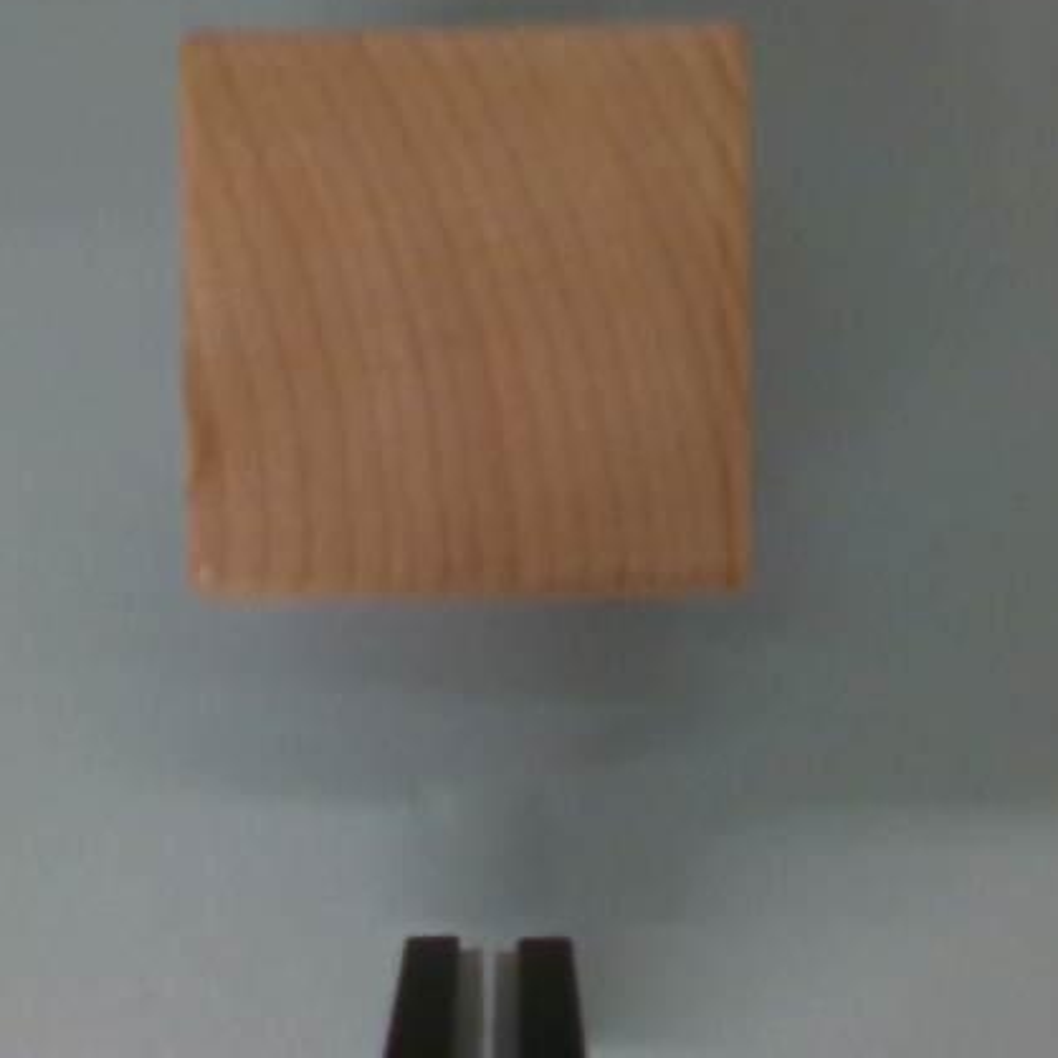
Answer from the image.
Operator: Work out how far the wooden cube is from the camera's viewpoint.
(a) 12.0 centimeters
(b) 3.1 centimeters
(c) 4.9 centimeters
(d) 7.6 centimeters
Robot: (a) 12.0 centimeters
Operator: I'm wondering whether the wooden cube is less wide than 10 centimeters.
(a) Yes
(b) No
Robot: (a) Yes
